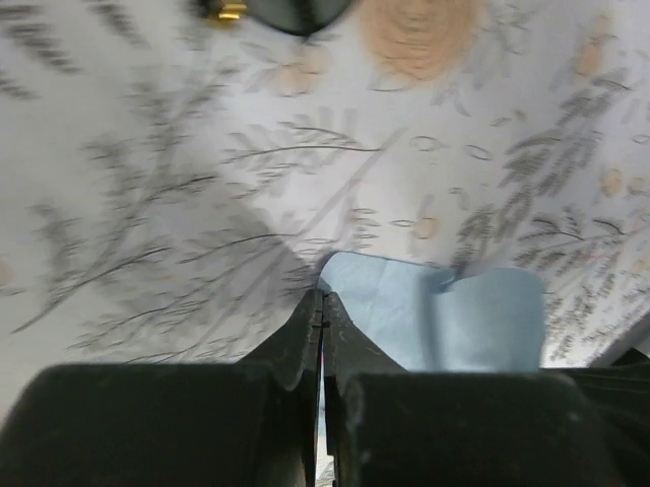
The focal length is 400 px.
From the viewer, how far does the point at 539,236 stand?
182mm

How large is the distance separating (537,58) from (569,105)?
2.7 centimetres

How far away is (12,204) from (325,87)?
9.4 cm

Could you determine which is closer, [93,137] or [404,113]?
[93,137]

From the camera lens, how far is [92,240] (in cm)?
11.6

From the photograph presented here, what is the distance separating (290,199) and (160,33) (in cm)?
5.9

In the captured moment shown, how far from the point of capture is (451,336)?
17.6 cm

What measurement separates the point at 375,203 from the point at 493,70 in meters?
0.063

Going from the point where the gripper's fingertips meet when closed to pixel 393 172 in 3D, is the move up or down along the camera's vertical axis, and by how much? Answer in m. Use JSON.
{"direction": "up", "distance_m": 0.046}

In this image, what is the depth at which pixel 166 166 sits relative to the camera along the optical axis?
4.54 inches

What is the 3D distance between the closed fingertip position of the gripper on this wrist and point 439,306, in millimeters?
57

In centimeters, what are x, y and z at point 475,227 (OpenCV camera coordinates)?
(6.3, -0.8, 16.6)

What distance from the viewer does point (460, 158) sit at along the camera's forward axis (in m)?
0.149

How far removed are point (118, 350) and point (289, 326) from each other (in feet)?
0.228

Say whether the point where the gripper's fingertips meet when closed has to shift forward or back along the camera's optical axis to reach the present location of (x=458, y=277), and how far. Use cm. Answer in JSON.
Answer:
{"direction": "forward", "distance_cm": 2.5}

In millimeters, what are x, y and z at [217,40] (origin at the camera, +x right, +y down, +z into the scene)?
(-30, -56, 107)

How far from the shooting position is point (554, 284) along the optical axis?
200 millimetres

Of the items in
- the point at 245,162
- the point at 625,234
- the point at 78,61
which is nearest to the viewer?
the point at 78,61

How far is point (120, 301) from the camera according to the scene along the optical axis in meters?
0.127

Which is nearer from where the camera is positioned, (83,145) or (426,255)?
(83,145)

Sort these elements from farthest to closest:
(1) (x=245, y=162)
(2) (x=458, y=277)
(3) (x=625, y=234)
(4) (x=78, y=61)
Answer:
(3) (x=625, y=234) > (2) (x=458, y=277) > (1) (x=245, y=162) > (4) (x=78, y=61)

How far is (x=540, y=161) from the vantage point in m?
0.164

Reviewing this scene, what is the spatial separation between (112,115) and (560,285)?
20.9 cm

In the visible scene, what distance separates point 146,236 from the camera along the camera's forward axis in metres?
0.121

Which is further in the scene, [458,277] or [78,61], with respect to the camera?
[458,277]

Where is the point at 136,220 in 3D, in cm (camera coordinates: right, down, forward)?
(-5.7, -0.8, 11.8)

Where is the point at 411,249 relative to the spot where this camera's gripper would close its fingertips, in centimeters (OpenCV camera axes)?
(3.6, -1.9, 1.0)
